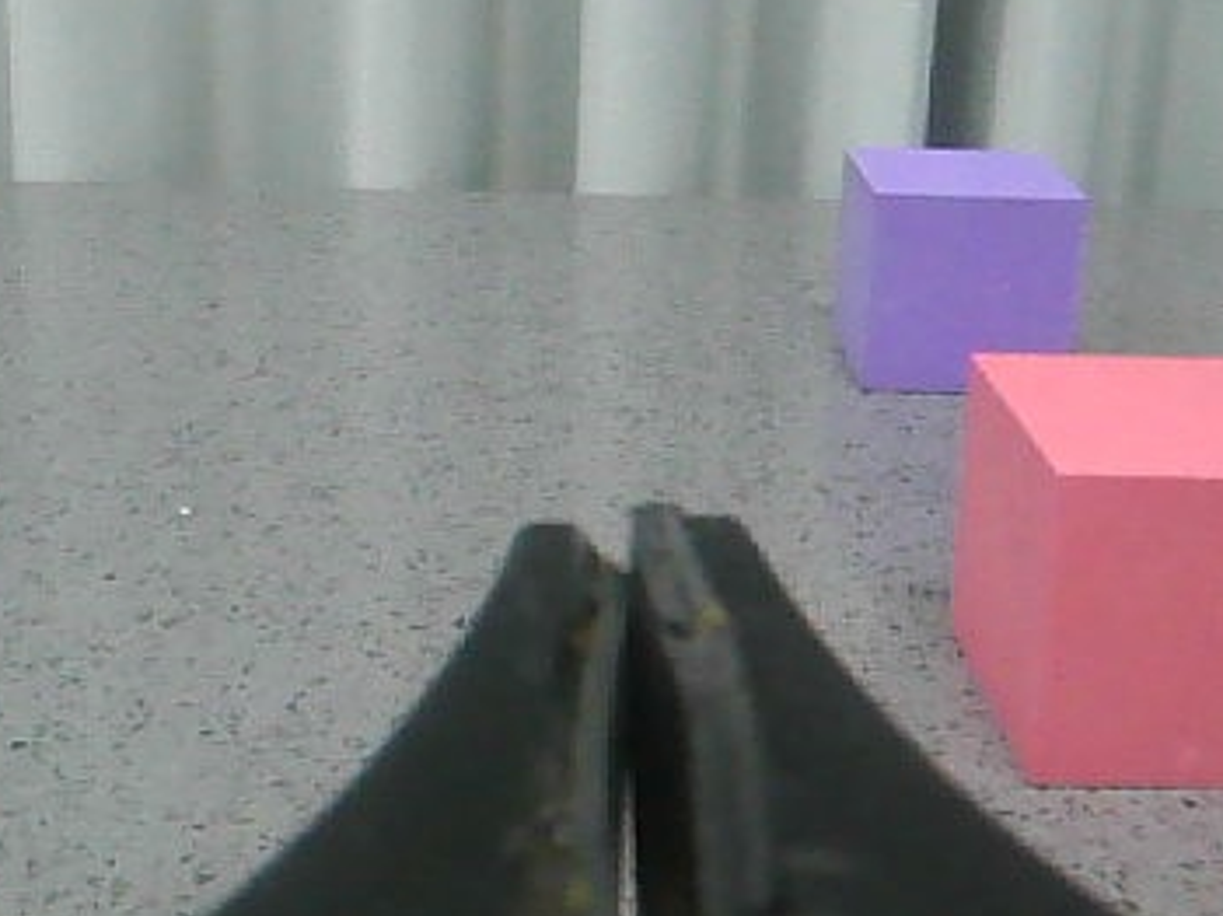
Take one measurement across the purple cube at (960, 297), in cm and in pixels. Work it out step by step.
Physical span ≈ 7.2 cm
Edge pixels: (957, 389), (966, 152)
Span in pixels = sqrt((966 - 957)^2 + (389 - 152)^2) = 237 px
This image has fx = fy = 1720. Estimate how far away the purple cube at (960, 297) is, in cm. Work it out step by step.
Depth = focal length * physical span / span in pixels = 1720 * 7.2 / 237 = 52.3 cm
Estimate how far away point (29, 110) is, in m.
0.679
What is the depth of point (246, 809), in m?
0.293
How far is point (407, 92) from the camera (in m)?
0.688
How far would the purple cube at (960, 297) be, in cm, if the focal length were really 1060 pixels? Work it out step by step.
Depth = focal length * physical span / span in pixels = 1060 * 7.2 / 237 = 32.2 cm
